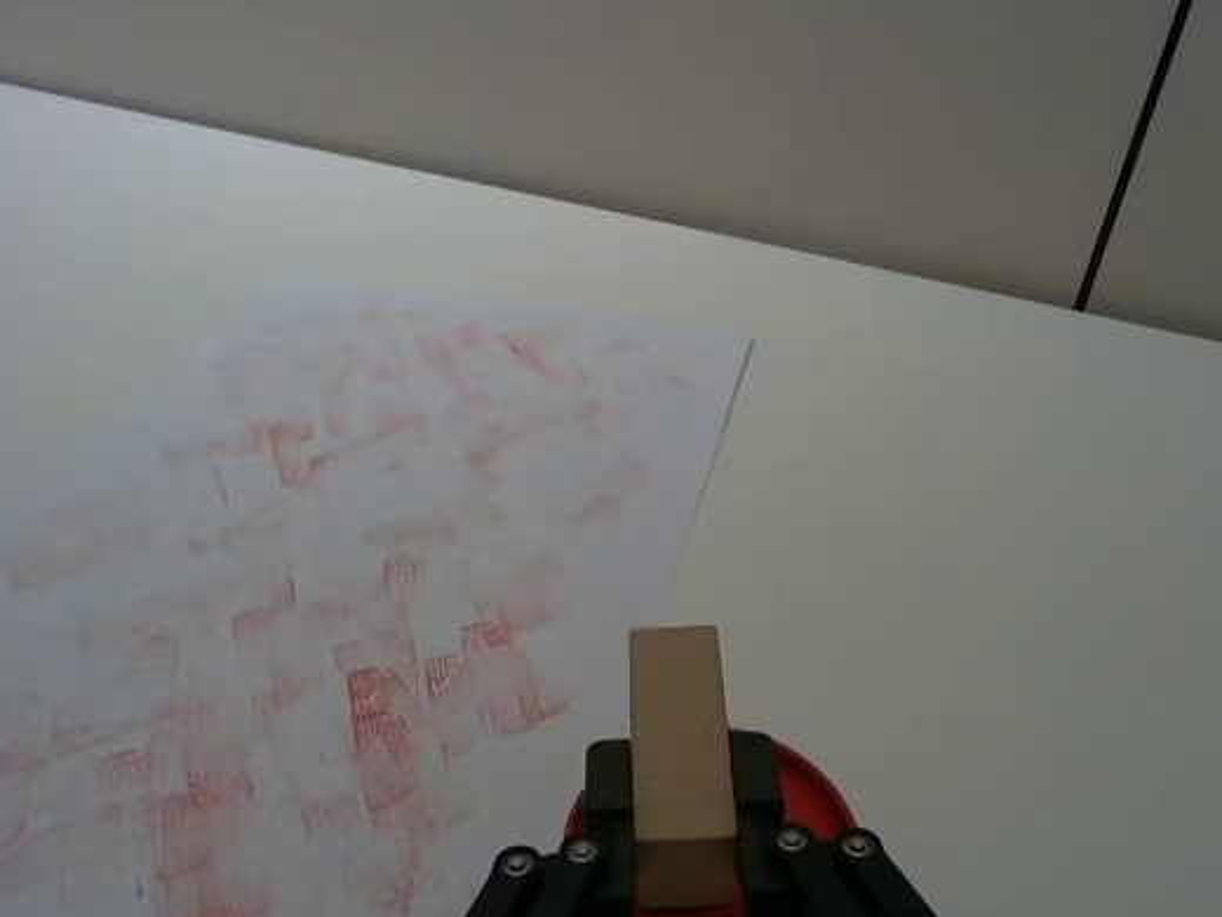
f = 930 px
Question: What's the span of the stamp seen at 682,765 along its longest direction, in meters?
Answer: 0.050

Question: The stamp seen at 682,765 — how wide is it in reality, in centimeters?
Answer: 1.7

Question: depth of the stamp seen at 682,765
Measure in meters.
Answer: 0.163

